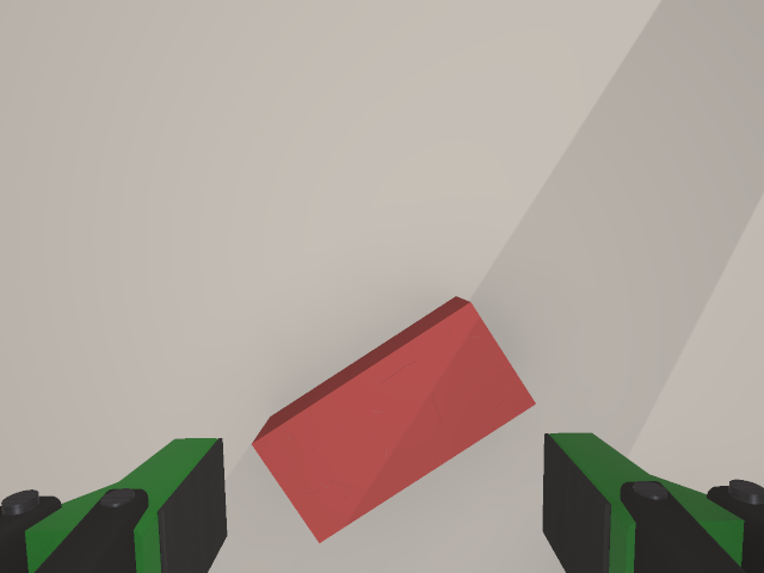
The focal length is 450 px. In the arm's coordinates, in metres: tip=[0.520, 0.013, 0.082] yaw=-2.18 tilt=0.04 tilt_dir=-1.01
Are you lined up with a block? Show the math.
Block: pixel (390, 418)
Going straight down, the gripper lands at: (381, 428)
Error right in the image ≈ 0.003 m
Error up in the image ≈ 0.003 m
Image right, in the arm's axes = (cos(yaw), sin(yaw)) = (cos(-2.18), sin(-2.18)) = (-0.572, -0.820)
Image up, in the arm's axes = (-sin(yaw), cos(yaw)) = (0.820, -0.572)
Move = error right · image right + error up · image up = 0.003 · (-0.572, -0.820) + 0.003 · (0.820, -0.572) = (0.001, -0.004) m
New position = tip + move = (0.520, 0.013) + (0.001, -0.004) = (0.521, 0.009) m
Distance to move = √(0.001² + (-0.004)²) = 0.004 m
Lined up (within 0.02 m)? 0.004 < 0.02, so yes
